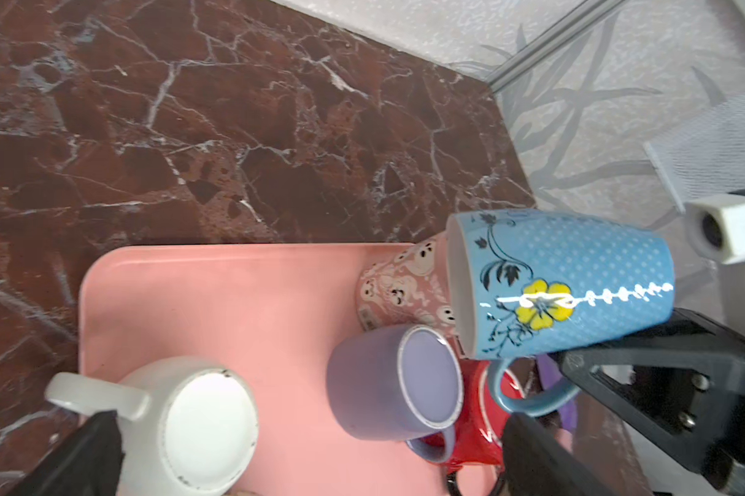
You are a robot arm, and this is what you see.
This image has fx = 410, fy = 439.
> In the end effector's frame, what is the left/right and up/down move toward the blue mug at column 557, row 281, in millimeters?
Right: 126 mm, then down: 44 mm.
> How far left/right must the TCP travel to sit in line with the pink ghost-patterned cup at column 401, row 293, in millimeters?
Right: 79 mm.
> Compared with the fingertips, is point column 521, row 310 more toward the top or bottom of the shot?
Top.
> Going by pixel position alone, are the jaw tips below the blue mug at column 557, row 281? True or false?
True.
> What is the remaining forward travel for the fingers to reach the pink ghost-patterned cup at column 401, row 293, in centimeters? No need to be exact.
24 cm.
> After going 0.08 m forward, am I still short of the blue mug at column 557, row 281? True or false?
True.
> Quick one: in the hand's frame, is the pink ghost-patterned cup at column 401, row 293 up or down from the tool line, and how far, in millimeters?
Down: 155 mm.
